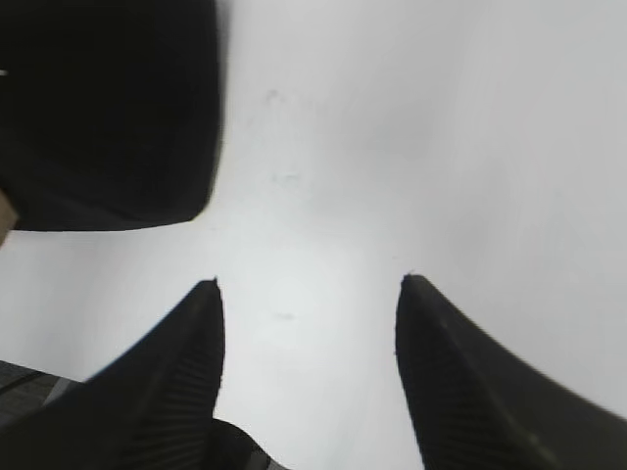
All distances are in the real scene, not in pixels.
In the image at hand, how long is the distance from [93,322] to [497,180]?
31.1 centimetres

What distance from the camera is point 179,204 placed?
330 mm

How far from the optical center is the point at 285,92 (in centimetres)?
32.0

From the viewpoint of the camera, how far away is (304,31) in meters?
0.31

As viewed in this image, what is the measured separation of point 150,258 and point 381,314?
17.3 cm

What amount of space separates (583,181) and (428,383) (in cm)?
25.7

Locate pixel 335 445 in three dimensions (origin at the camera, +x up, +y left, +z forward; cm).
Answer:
(-17.0, -1.5, 36.1)

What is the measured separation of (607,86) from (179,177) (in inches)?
10.74

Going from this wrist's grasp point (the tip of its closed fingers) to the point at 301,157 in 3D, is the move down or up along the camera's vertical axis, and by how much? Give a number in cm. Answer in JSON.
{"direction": "up", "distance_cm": 6.6}

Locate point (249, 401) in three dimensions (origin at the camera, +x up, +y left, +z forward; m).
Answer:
(-0.140, 0.050, 0.364)

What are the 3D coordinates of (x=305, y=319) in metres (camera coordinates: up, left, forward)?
(-0.074, 0.008, 0.347)

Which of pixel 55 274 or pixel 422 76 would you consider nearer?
pixel 422 76

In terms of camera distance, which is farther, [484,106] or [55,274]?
[55,274]

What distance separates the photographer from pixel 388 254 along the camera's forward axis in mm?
329

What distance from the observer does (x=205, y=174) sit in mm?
332

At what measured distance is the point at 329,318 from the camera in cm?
34.4

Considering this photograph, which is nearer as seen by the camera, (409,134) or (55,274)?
(409,134)

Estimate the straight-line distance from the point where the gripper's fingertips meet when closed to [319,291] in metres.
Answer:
0.22

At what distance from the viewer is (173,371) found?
3.18 inches

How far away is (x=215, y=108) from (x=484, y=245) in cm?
20.2

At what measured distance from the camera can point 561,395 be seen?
0.07 m

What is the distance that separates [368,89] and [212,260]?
163 millimetres

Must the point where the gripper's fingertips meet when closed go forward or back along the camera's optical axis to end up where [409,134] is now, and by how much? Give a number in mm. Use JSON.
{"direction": "forward", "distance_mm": 191}

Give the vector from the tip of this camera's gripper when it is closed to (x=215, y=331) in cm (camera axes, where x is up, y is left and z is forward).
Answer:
(0.0, 2.2, -1.2)

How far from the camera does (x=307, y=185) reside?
0.33 metres
